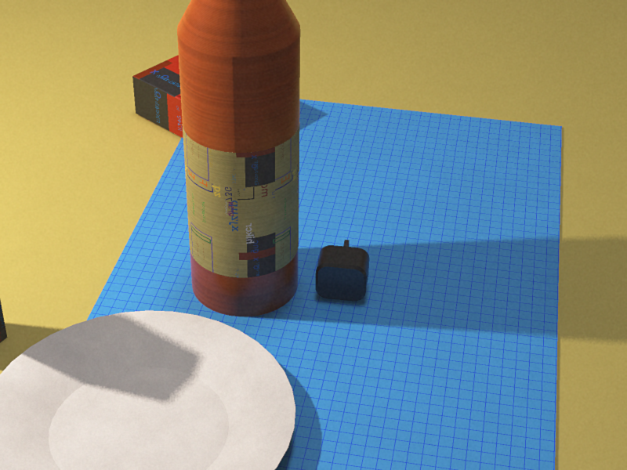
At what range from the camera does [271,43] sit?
2.660ft

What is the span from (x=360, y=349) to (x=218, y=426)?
5.37 inches

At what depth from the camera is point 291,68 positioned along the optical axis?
32.90 inches

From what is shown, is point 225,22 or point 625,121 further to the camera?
point 625,121

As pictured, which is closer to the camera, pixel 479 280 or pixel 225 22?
pixel 225 22

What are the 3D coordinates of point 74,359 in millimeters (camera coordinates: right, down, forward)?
(-179, 93, 882)

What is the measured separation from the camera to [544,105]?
1228 millimetres

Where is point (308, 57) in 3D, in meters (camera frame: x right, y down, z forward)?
(-0.006, -0.197, 1.305)

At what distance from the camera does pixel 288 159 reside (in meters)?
0.88

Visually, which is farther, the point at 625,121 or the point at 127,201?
the point at 625,121

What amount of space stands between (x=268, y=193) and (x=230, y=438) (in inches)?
7.21

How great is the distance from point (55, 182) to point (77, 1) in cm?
39.2

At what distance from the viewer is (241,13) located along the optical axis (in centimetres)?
80.1

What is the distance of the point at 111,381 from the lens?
87.4 cm

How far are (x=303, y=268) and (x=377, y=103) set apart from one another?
0.29m

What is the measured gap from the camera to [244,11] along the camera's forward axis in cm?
80.1

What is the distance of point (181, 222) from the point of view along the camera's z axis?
1.05 meters
